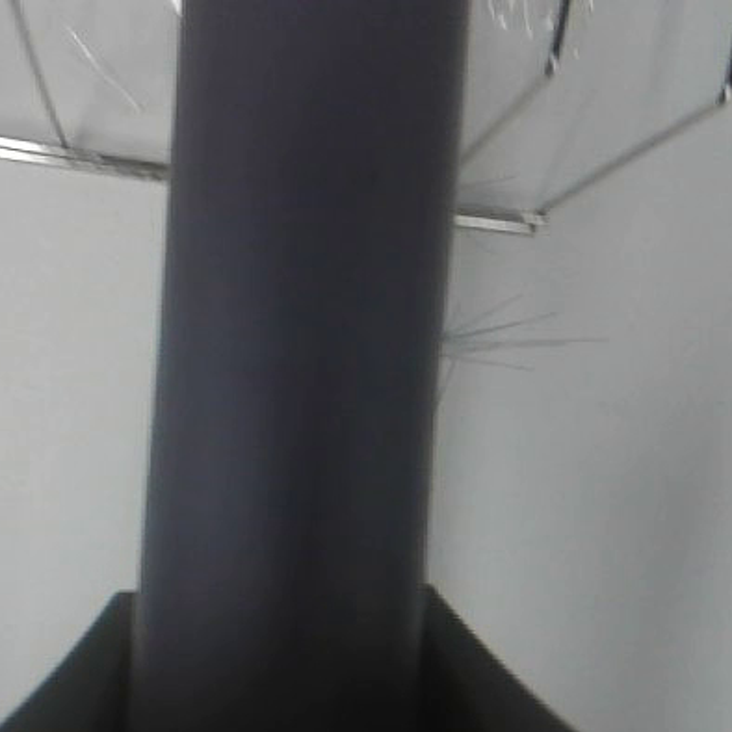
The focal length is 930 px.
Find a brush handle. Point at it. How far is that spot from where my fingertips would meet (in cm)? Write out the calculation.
Where the fingertips would meet: at (269, 655), depth ≈ 12.0 cm
Brush handle: at (296, 411), depth ≈ 9.1 cm
Forward = object depth - fingertip depth = 9.1 - 12.0 = -2.9 cm
Right of the fingertips ≈ 0.3 cm
Down from the fingertips ≈ -3.1 cm
Total distance = sqrt(forward^2 + right^2 + down^2) = sqrt((-2.9)^2 + 0.3^2 + (-3.1)^2) = 4.3 cm
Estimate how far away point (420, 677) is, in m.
0.098
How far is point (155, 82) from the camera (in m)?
0.292
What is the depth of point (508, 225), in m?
0.303
